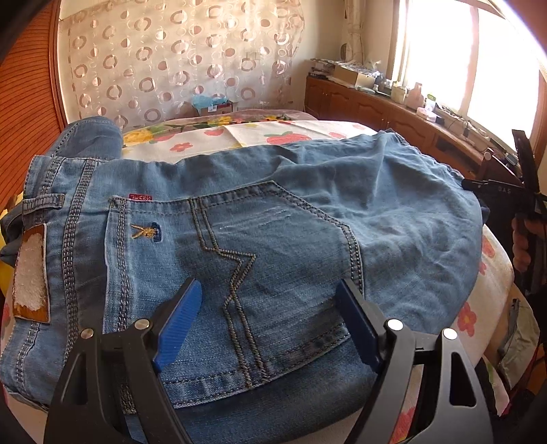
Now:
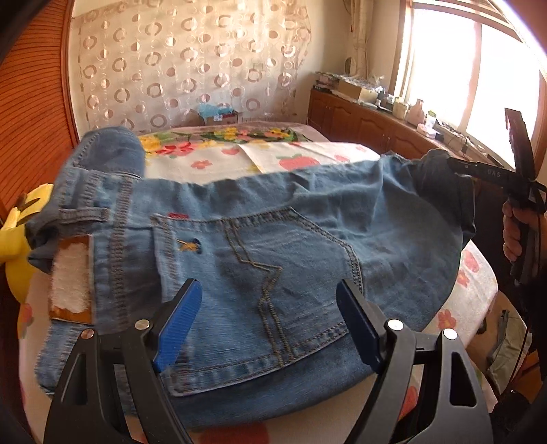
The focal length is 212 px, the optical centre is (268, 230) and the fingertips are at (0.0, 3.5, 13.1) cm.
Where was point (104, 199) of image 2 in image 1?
[63, 185]
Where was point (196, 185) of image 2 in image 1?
[165, 163]
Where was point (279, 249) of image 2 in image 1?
[255, 232]
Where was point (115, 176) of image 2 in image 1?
[78, 160]
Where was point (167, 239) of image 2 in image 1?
[120, 224]
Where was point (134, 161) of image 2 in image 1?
[109, 148]
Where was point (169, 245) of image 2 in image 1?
[122, 232]
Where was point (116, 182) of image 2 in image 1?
[78, 167]
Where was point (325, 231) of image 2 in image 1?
[316, 208]
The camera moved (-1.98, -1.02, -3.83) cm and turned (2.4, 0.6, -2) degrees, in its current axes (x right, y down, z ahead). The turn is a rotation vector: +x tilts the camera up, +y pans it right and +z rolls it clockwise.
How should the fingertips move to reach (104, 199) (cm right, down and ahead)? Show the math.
In image 1: (63, 185)
Lens distortion: too large to triangulate
Depth ≈ 14.4 cm
Right of the camera ≈ -14.5 cm
Down from the camera ≈ -2.7 cm
From the fingertips = (right, down, depth) - fingertips = (-14.5, -2.7, 14.4) - (0.0, 3.5, 13.1) = (-14.5, -6.2, 1.3) cm
Between the fingers? no
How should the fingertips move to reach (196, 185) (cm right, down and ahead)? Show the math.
In image 1: (165, 163)
Lens distortion: too large to triangulate
Depth ≈ 21.7 cm
Right of the camera ≈ -7.8 cm
Down from the camera ≈ -4.8 cm
From the fingertips = (right, down, depth) - fingertips = (-7.8, -4.8, 21.7) - (0.0, 3.5, 13.1) = (-7.8, -8.3, 8.6) cm
Between the fingers? no
